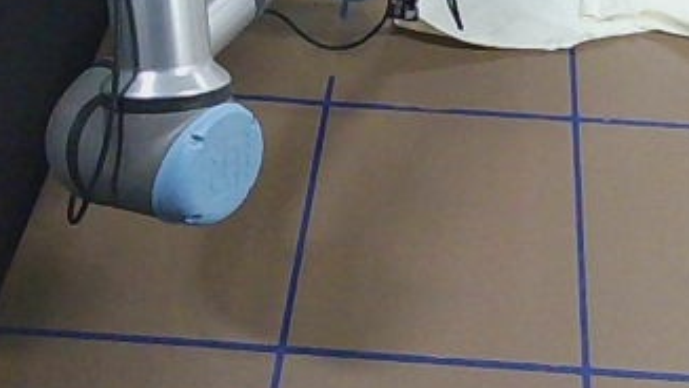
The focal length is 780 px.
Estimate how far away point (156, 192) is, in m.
0.69
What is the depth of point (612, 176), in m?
1.18
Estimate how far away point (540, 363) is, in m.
1.01
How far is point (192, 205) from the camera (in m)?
0.69
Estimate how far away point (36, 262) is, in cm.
109.2
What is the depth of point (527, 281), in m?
1.08
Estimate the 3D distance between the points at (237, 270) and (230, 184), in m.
0.40
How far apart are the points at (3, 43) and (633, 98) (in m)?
0.95
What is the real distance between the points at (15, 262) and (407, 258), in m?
0.55
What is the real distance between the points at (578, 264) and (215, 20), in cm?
58.6
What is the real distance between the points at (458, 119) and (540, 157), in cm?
14.3
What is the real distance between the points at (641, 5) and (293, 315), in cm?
78.0
